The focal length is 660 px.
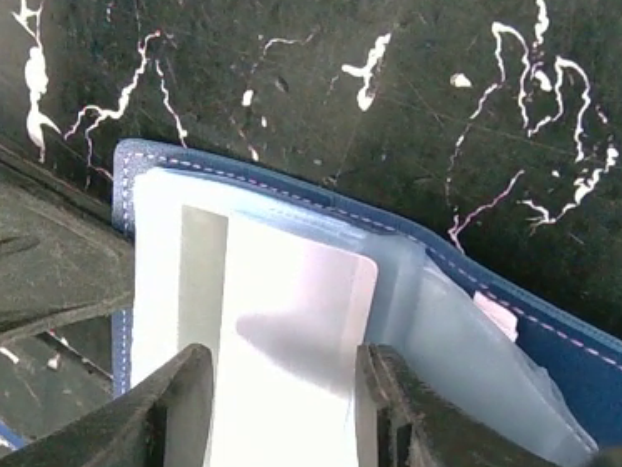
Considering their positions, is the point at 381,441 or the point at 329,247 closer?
the point at 381,441

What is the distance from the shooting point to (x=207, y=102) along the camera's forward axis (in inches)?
6.34

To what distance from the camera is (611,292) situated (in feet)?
0.421

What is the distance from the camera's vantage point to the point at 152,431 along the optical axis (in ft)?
0.317

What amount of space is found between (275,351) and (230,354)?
0.54 inches

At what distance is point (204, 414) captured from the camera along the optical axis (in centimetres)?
15.1

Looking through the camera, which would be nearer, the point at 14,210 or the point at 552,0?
the point at 552,0

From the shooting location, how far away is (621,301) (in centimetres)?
12.8

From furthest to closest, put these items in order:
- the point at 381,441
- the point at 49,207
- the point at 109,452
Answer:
the point at 49,207, the point at 381,441, the point at 109,452

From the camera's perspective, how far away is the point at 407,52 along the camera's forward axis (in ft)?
0.435

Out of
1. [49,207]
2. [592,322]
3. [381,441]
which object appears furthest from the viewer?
[49,207]

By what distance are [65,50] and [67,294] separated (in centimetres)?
6.5

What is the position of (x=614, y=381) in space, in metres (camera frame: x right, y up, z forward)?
(0.061, -0.030, 0.130)

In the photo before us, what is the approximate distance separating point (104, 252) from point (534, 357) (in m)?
0.104

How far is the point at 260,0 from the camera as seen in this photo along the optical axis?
145 millimetres

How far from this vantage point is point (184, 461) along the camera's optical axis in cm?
12.0

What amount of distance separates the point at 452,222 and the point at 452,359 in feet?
0.096

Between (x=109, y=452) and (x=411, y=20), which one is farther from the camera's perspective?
(x=411, y=20)

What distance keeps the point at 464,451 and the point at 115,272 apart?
111mm

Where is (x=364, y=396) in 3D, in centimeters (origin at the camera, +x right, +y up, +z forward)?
(1.1, -3.4, 13.6)

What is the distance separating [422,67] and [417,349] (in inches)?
2.36

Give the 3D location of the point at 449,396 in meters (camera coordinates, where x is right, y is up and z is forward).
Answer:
(0.030, -0.036, 0.141)

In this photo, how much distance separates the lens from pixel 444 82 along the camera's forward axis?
131mm
